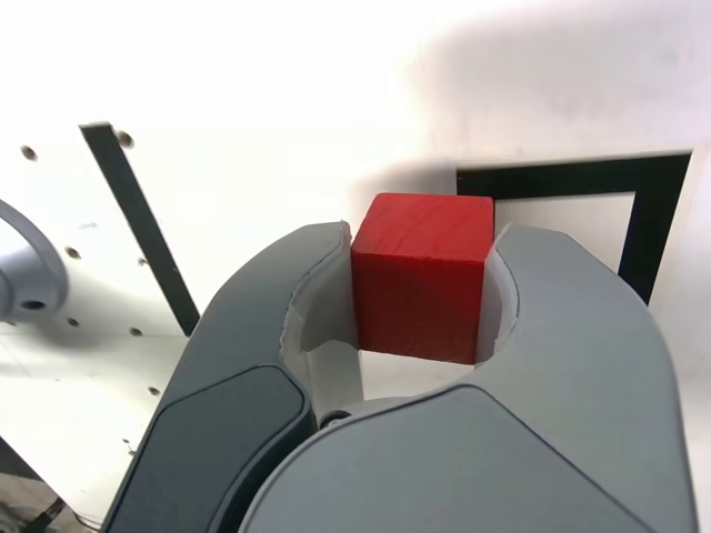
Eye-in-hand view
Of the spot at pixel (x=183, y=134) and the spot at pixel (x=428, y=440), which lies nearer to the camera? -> The spot at pixel (x=428, y=440).
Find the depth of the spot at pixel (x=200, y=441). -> Approx. 6.5 centimetres.
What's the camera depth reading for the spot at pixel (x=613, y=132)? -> Approx. 18.3 centimetres.
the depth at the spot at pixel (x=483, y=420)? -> Approx. 5.8 centimetres.
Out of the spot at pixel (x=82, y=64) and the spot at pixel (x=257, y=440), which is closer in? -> The spot at pixel (x=257, y=440).
